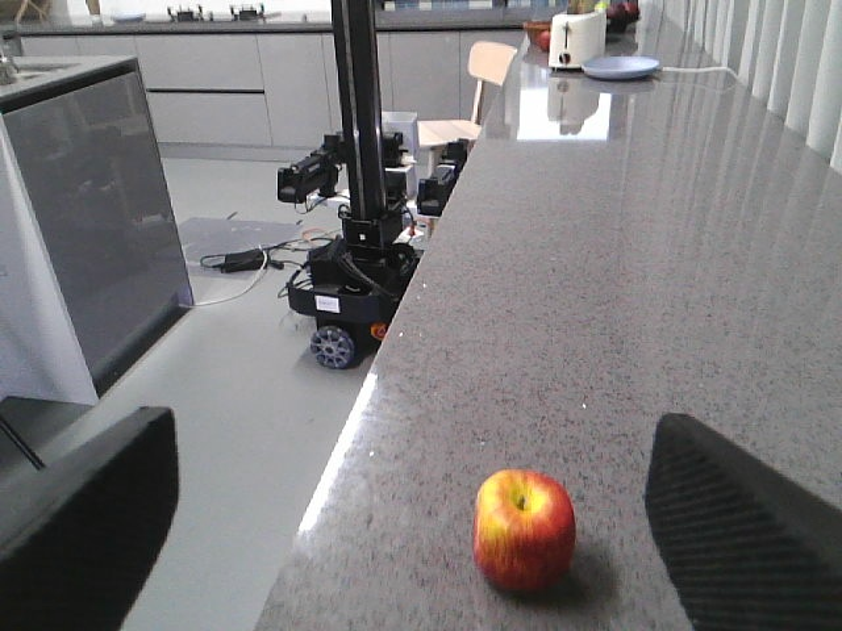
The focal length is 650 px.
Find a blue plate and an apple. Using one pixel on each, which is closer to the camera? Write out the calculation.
Blue plate: pixel (619, 66), depth: about 204.1 cm
Apple: pixel (524, 530), depth: about 40.5 cm
Compare the depths: 40.5 < 204.1
Closer: apple
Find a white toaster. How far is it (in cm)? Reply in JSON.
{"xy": [575, 36], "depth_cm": 205.1}
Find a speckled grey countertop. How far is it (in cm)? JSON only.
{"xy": [592, 262], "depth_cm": 87.8}
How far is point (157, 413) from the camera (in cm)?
11.4
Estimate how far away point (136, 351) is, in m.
2.292
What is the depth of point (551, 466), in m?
0.541
